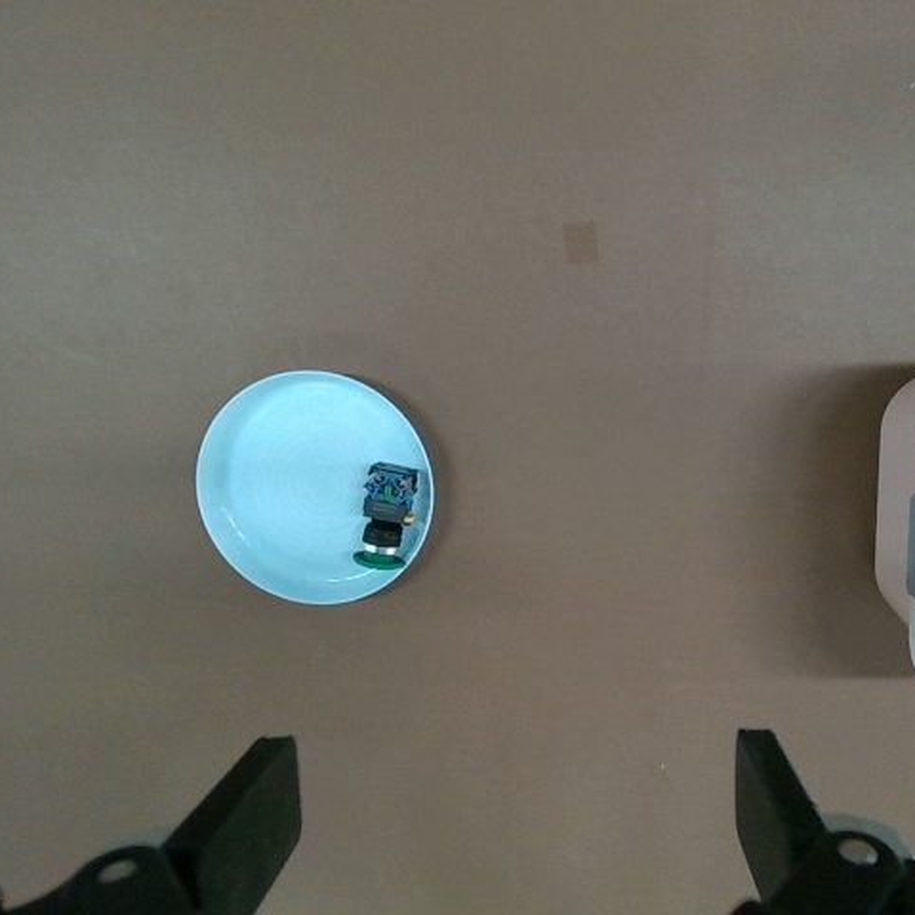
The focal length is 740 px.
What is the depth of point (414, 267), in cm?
55.3
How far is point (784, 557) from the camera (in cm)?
58.6
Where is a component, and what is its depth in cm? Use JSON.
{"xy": [389, 515], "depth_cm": 55.5}
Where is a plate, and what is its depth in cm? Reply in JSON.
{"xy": [279, 477], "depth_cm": 58.1}
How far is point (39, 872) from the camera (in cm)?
64.5
